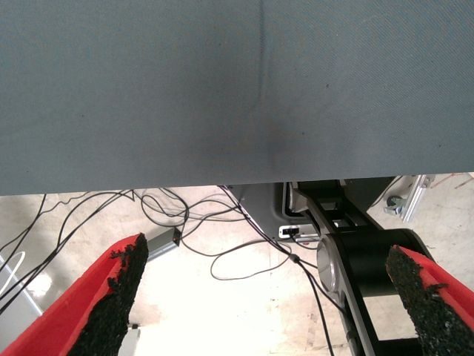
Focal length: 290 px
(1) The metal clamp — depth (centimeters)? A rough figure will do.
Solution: About 125 cm from the camera.
